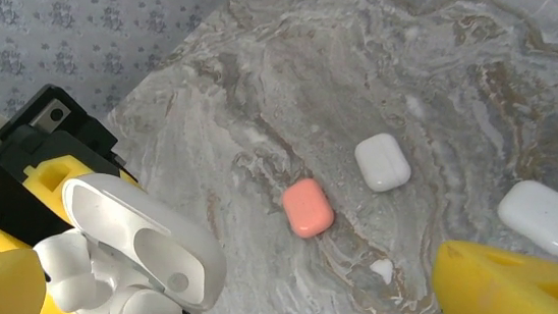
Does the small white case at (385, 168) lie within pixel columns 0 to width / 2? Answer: no
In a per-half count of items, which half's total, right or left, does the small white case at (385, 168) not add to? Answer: left
